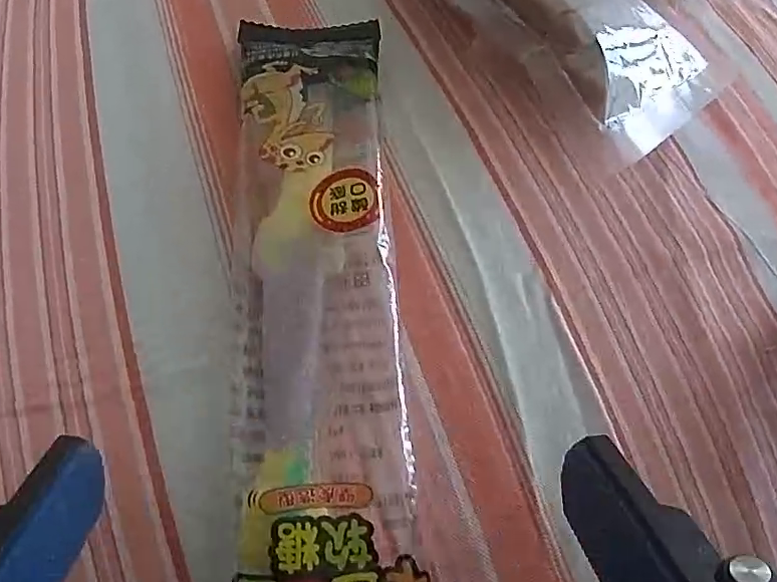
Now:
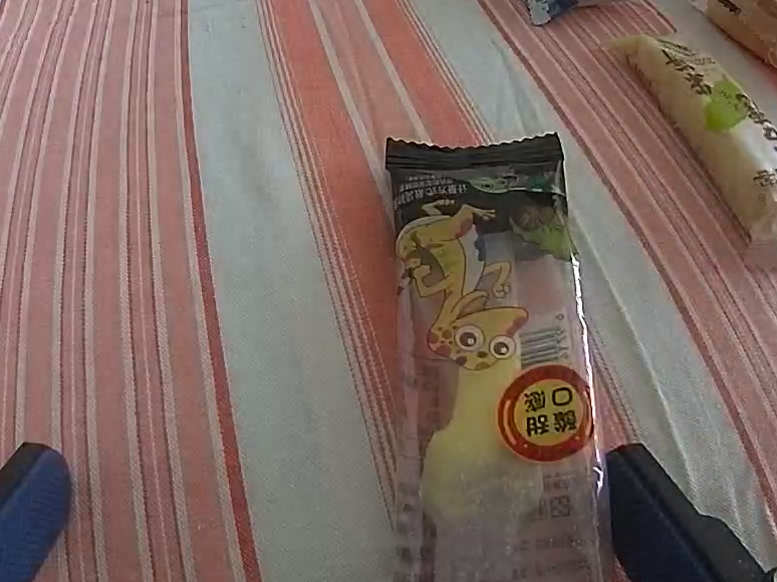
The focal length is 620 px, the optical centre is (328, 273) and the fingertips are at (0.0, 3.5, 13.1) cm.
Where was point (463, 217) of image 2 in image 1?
[293, 73]
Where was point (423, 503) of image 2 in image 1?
[253, 271]
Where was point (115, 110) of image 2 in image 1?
[23, 14]
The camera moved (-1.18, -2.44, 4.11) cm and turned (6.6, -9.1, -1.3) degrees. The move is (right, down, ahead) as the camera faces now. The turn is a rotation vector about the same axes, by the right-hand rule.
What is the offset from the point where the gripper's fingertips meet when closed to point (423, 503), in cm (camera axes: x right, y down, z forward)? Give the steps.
In image 1: (253, 271)
Lens distortion: too large to triangulate
Depth by eye ≈ 10.4 cm
Right of the camera ≈ 1.7 cm
Down from the camera ≈ 4.1 cm
Offset = (right, down, depth) − fingertips = (1.7, 4.1, 10.4) − (0.0, 3.5, 13.1) = (1.7, 0.6, -2.7) cm
Between the fingers? maybe
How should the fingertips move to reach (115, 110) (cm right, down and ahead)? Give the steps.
In image 1: (23, 14)
Lens distortion: too large to triangulate
Depth by eye ≈ 17.6 cm
Right of the camera ≈ -6.5 cm
Down from the camera ≈ -4.9 cm
Offset = (right, down, depth) − fingertips = (-6.5, -4.9, 17.6) − (0.0, 3.5, 13.1) = (-6.5, -8.4, 4.5) cm
Between the fingers? no
